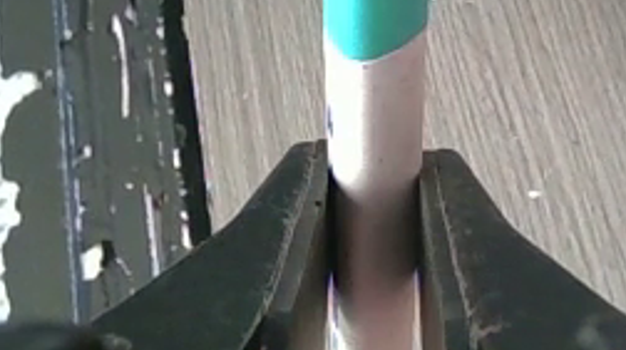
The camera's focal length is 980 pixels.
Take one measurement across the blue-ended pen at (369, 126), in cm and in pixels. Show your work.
True size ≈ 1.2 cm
Edges: (326, 126), (423, 126)
Apparent size = 423 − 326 = 97 px
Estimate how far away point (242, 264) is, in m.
0.095
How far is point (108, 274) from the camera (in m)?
0.389
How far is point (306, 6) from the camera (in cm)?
37.1
